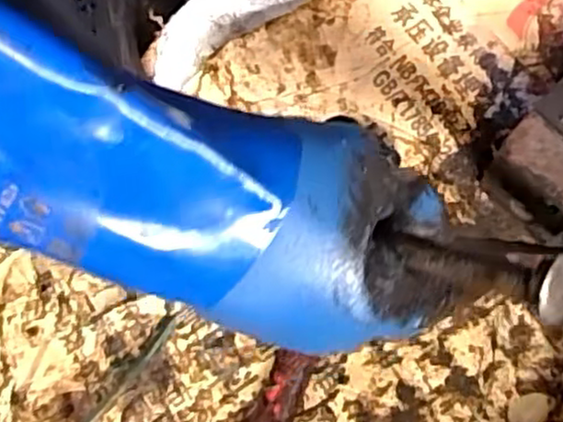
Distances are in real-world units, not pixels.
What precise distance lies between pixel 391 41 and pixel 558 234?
187 millimetres

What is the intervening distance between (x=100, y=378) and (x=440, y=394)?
0.221 m

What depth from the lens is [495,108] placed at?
0.498 m

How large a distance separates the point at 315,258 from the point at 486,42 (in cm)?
35.0

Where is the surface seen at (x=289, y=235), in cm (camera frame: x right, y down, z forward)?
(0.3, 0.7, 22.1)

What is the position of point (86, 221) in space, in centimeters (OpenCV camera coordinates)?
(-5.8, 0.2, 21.4)

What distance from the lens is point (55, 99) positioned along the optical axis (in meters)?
0.189

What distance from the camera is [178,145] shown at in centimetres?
20.2

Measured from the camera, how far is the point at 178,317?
482 mm

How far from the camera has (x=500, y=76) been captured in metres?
0.509

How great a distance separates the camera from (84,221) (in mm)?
214

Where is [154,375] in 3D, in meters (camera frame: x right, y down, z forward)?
(-0.082, 0.105, 0.474)

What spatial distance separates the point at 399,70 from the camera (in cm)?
51.6

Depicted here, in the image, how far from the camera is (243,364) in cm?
47.4

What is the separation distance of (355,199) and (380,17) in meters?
0.331

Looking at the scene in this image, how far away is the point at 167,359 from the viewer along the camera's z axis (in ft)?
1.564

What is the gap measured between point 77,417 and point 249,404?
0.370ft
